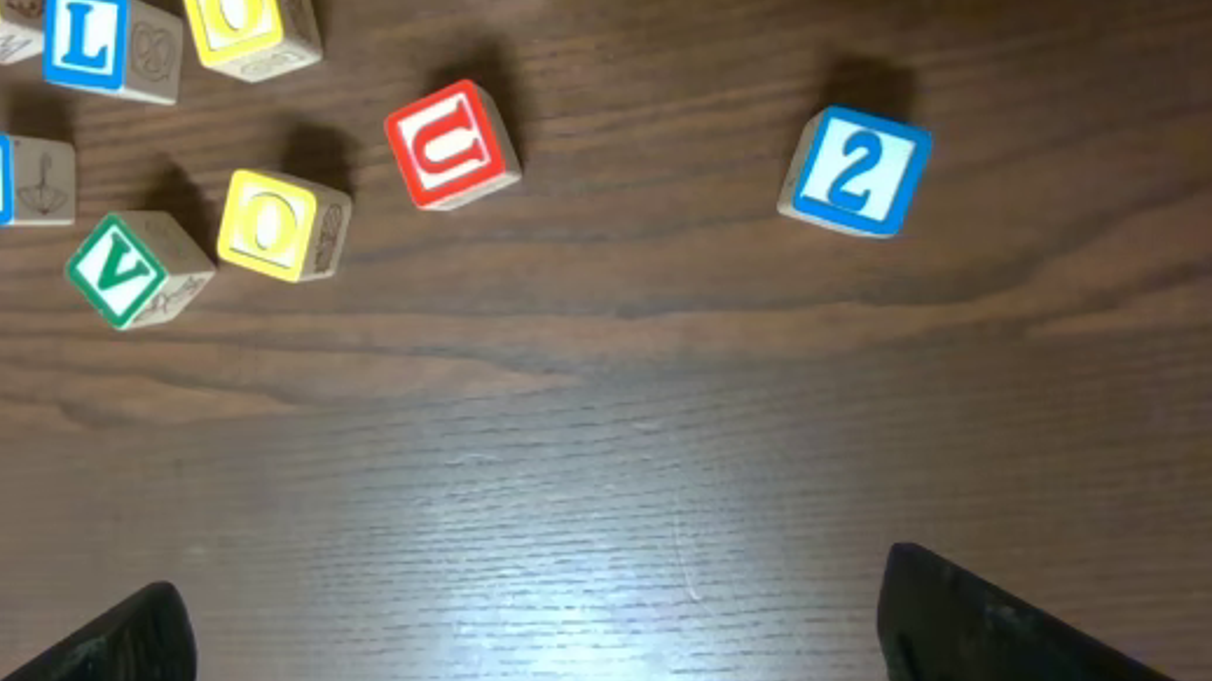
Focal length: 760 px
### How wide is the yellow cube @ (281,237), for grasping purposes? Measure in mm.
Looks like 39 millimeters.

